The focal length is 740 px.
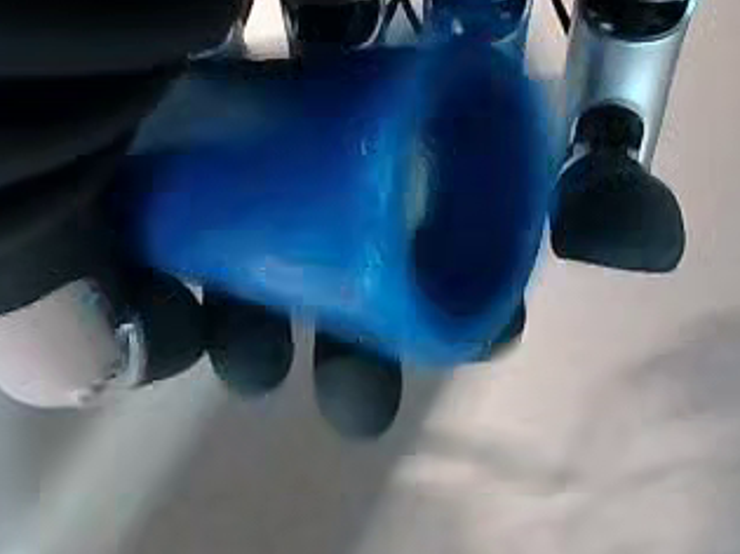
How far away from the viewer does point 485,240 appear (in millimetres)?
114

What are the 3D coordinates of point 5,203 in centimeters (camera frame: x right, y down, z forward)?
(-3.2, -0.6, 6.7)

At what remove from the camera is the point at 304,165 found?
3.57 inches

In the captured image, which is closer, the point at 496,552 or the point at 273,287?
the point at 273,287

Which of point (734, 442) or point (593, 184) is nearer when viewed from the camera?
point (593, 184)

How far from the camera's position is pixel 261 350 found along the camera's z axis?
0.417 ft

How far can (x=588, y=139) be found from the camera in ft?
0.45

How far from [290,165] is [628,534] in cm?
38.1

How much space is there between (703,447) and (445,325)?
0.37 meters

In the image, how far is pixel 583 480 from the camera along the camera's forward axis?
1.386ft

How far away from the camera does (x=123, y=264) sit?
0.314ft

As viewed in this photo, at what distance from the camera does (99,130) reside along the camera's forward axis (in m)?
0.07

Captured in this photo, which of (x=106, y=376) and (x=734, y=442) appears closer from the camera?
(x=106, y=376)

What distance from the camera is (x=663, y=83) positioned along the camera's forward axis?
138 millimetres

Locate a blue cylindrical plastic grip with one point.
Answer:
[337,224]

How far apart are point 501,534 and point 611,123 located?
339mm

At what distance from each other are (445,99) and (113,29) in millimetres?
48

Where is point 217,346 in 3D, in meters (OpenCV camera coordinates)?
(-0.026, 0.012, 0.126)
